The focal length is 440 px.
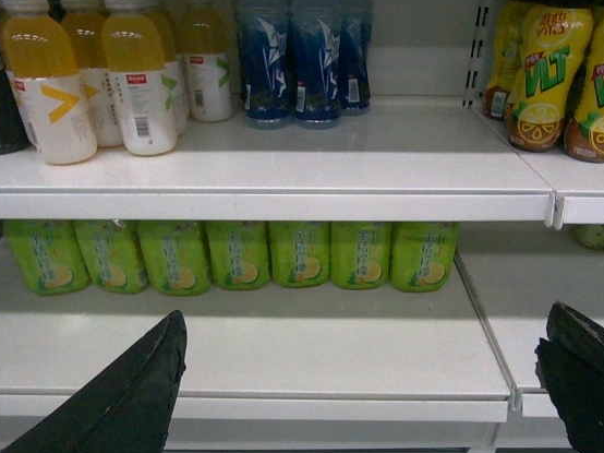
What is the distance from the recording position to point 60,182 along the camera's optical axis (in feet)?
1.613

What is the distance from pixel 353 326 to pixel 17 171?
482mm

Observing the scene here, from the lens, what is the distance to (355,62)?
659 mm

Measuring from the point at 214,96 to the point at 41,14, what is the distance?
0.778ft

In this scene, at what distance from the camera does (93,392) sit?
7.4 centimetres

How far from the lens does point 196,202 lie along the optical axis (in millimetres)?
471

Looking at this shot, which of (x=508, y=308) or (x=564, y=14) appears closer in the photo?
(x=564, y=14)

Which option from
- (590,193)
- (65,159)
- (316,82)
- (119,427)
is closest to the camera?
(119,427)

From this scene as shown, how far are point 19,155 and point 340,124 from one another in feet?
1.422

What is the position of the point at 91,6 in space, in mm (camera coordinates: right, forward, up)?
(-247, 516, 259)

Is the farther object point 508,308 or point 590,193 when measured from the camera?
point 508,308

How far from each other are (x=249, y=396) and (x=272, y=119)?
0.386 meters

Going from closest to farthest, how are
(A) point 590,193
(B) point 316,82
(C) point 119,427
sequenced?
(C) point 119,427
(A) point 590,193
(B) point 316,82

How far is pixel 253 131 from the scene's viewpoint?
635 mm

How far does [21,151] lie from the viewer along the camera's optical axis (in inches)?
22.84

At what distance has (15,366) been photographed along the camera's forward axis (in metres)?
0.613

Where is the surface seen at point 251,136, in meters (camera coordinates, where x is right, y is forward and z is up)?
(-0.072, 0.616, 0.127)

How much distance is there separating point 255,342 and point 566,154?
495 mm

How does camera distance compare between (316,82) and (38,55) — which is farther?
(316,82)

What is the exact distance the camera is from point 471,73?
2.381ft

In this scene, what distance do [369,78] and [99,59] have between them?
417 millimetres

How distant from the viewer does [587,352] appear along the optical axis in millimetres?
82

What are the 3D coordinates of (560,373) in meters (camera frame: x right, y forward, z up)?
(0.054, 0.088, -0.031)
